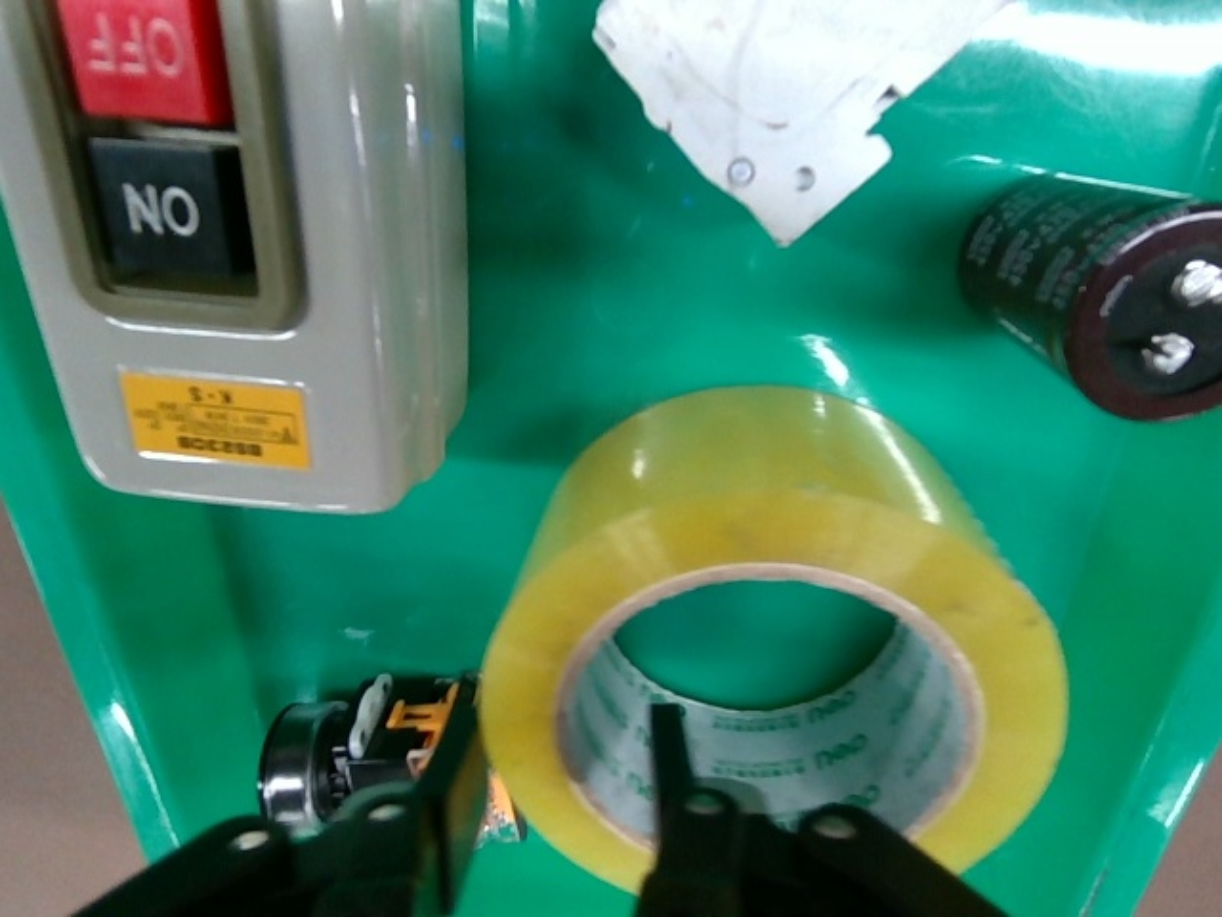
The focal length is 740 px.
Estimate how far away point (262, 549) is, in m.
0.191
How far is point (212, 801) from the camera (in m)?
0.207
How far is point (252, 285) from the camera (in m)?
0.109
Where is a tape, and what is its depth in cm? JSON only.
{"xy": [722, 486], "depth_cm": 11.6}
